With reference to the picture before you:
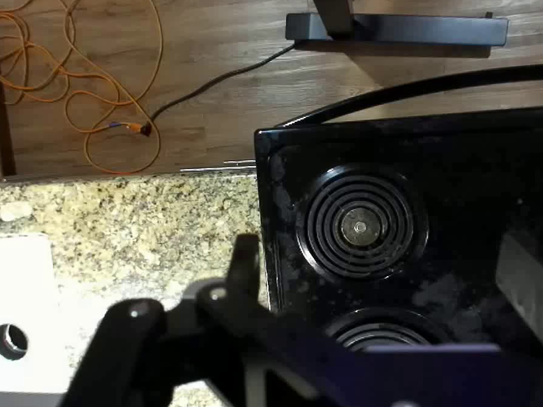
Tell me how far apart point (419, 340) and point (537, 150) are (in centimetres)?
29.1

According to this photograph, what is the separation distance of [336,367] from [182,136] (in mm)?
1644

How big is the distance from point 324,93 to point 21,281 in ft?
3.477

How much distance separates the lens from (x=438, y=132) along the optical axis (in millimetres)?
555

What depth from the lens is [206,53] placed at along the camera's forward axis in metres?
1.602

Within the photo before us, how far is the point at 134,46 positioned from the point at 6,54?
0.528 m

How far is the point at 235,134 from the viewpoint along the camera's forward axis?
1.622 m

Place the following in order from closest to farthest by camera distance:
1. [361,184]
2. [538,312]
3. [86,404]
[86,404] < [538,312] < [361,184]

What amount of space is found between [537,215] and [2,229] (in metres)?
0.812

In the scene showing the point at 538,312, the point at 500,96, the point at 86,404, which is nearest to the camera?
the point at 86,404

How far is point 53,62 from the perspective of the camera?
1.737 metres

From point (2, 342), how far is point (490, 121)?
3.172 ft

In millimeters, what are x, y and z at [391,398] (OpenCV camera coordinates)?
(20, 32, 72)

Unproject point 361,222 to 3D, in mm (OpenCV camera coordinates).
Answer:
(122, 27, 600)

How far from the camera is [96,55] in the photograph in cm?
169.5

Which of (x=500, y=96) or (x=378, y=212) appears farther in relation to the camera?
(x=500, y=96)

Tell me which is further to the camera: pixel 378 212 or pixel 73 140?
pixel 73 140

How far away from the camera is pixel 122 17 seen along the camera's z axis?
1653mm

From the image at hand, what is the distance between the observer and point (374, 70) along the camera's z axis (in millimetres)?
1477

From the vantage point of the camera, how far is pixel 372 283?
0.606 meters

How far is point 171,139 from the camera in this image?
1679 mm

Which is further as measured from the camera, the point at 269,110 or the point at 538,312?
the point at 269,110

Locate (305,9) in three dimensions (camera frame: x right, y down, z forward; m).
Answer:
(0.117, -0.652, 1.501)
